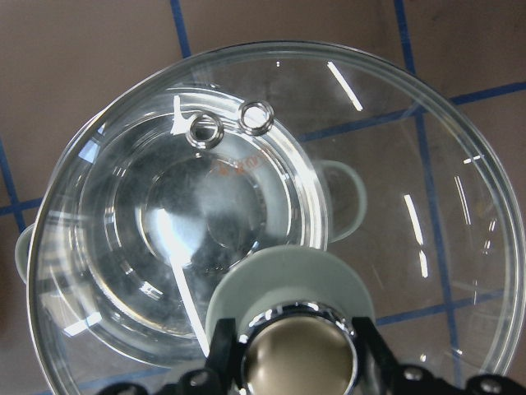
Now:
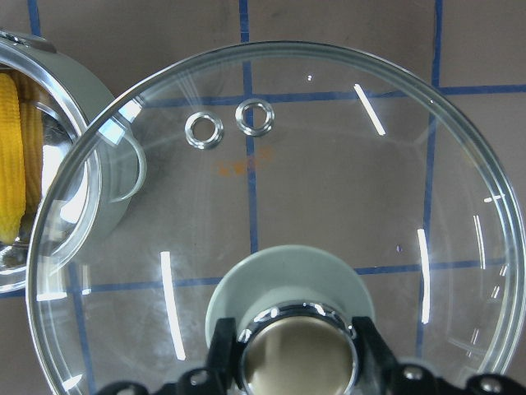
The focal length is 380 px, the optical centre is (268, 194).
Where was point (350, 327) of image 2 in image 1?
moved
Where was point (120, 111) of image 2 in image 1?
moved
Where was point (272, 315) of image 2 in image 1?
moved
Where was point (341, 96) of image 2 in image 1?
out of view
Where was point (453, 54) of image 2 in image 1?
out of view
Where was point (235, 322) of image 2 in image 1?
moved
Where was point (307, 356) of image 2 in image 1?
moved
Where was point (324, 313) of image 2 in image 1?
moved
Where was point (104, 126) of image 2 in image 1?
moved
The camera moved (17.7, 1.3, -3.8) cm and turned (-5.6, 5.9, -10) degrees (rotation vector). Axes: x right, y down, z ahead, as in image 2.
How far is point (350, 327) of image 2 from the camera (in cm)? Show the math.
Same point in image 1: it moved, so can't triangulate
Estimated depth: about 13.6 cm
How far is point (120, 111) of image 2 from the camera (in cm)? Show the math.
Same point in image 1: it moved, so can't triangulate
Estimated depth: about 17.8 cm
